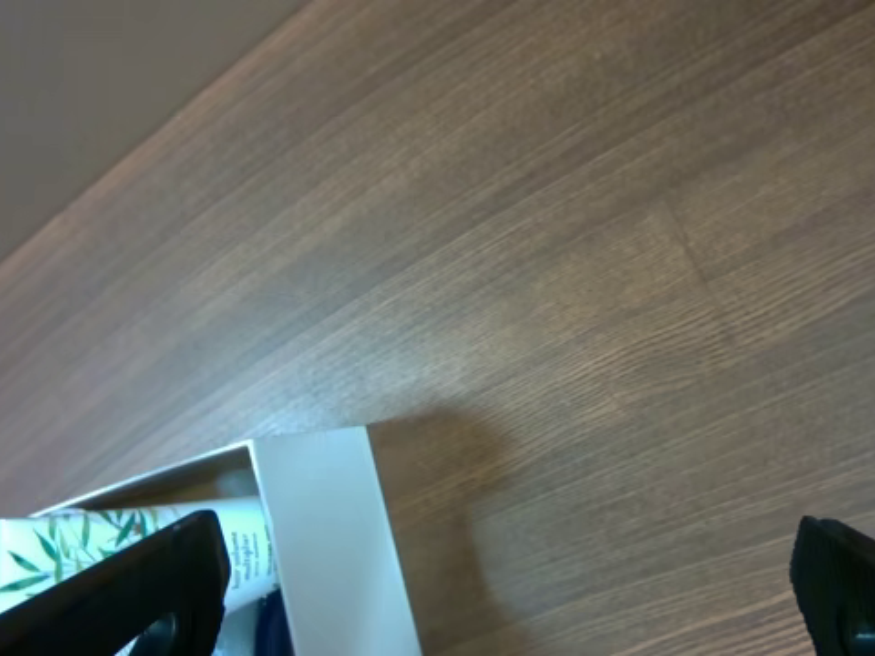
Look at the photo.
**right of the claw: the tube at pixel <75, 549>? Write 1 for yes and 0 for no.**
0

**Tell me how much farther the gripper must advance to line up with the tube at pixel <75, 549>. In millimeters, please. Roughly is fine. Digits only.**
98

